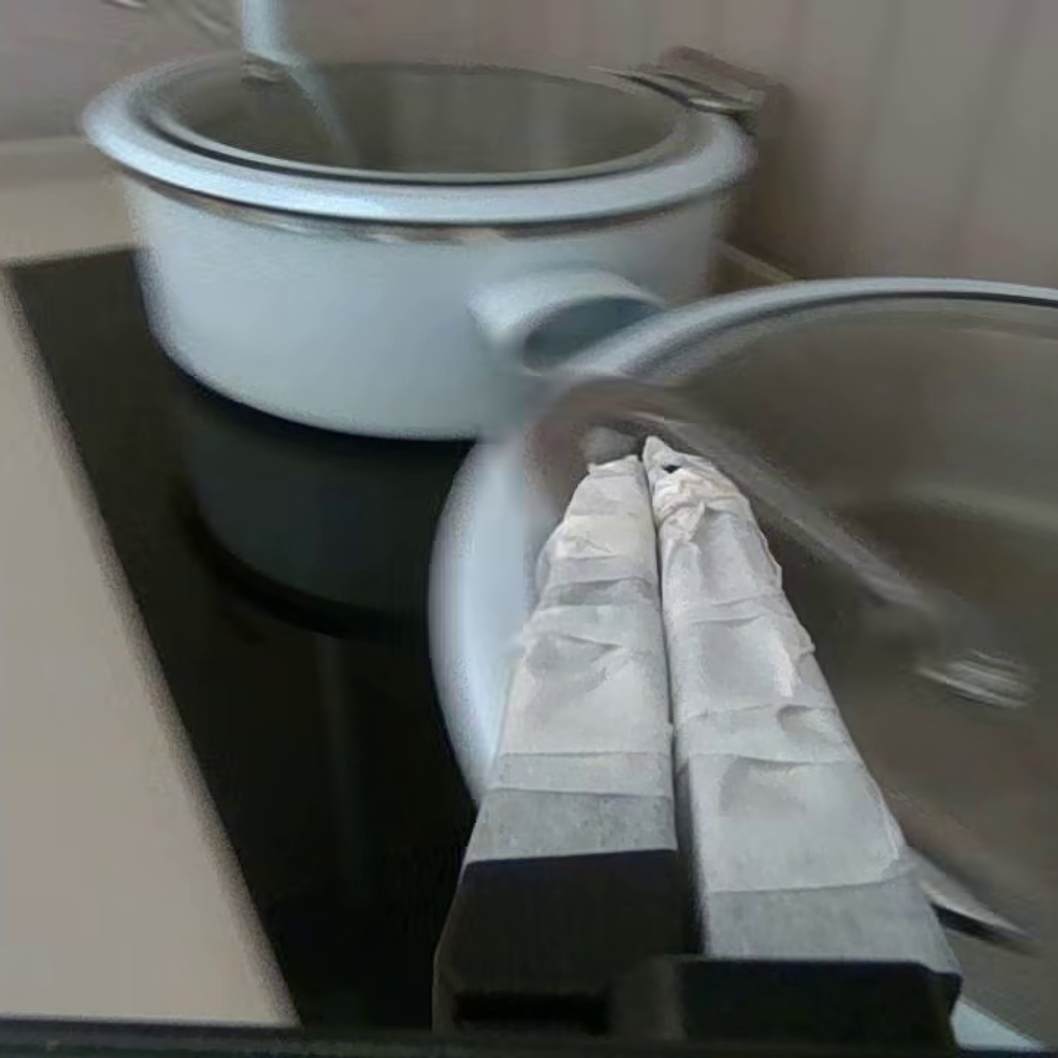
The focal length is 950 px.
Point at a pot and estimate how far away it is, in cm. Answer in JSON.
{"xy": [423, 229], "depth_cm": 38.9}
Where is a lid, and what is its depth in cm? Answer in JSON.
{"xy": [456, 144], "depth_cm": 63.5}
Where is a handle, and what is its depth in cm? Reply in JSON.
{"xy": [547, 313], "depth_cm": 39.4}
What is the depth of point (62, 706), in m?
0.32
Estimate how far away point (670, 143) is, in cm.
48.6
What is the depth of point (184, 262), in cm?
44.2
